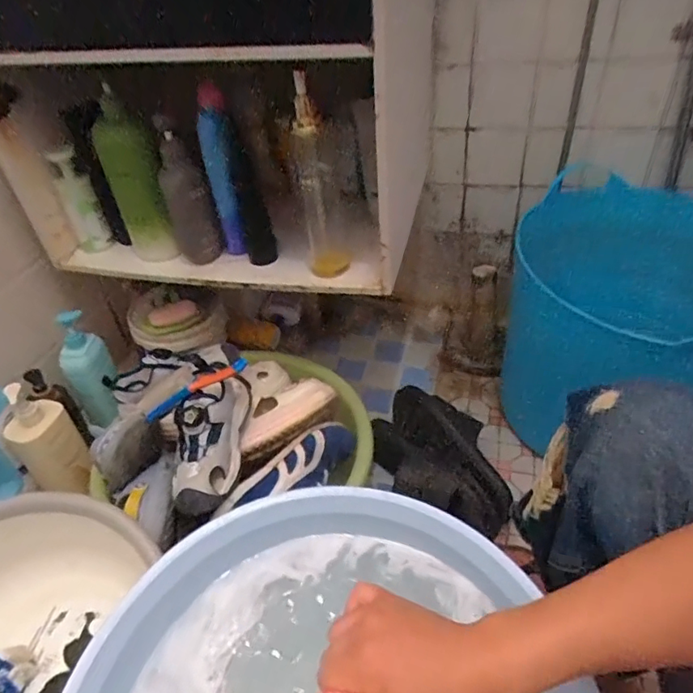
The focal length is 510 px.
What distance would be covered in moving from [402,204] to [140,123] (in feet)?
2.018

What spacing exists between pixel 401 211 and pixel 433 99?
12.00 inches

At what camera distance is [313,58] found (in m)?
0.557

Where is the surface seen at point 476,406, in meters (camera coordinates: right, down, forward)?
(0.262, 0.120, 1.014)

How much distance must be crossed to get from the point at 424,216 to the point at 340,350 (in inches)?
13.76

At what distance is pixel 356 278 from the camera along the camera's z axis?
2.382 ft

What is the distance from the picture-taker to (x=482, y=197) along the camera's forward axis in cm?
108.5

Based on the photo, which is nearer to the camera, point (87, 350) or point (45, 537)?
point (45, 537)

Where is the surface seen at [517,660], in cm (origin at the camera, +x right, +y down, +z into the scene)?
(10.6, 19.3, 30.8)

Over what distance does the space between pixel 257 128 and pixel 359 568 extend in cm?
53.4

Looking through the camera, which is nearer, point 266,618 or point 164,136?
point 266,618

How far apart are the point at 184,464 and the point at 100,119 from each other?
491 mm

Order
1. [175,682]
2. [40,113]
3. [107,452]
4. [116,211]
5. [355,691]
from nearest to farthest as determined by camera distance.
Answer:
[355,691] → [175,682] → [107,452] → [40,113] → [116,211]

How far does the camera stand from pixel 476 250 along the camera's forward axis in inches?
44.67

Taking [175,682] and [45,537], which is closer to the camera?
[175,682]

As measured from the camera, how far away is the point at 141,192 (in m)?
0.785

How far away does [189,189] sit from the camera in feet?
2.517

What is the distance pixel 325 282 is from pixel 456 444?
332 mm

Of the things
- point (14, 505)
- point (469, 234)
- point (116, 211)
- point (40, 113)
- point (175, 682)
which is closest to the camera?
point (175, 682)

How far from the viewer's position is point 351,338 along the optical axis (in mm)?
1162

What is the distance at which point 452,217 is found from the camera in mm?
1081

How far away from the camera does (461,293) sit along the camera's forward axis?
1.209 m

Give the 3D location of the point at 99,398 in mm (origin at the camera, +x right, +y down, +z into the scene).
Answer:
(-431, 91, 883)
